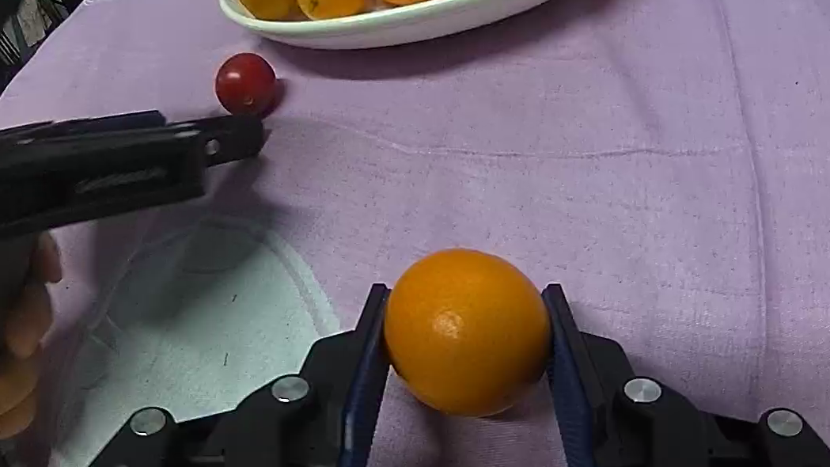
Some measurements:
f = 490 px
The breadth of the large orange near (467, 322) is about 3.7 cm.
The distance between the camera and the large orange near (467, 322) comes out to 9.5 cm.
